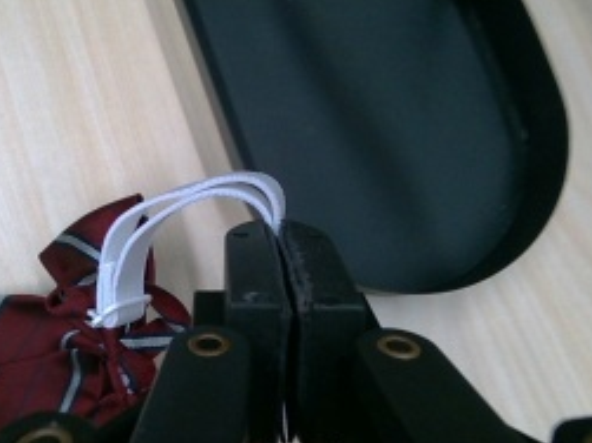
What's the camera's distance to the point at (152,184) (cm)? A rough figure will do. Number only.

24

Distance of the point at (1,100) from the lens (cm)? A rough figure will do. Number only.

23

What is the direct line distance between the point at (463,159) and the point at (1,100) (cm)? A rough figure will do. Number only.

23

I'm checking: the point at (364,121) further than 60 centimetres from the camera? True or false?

False.

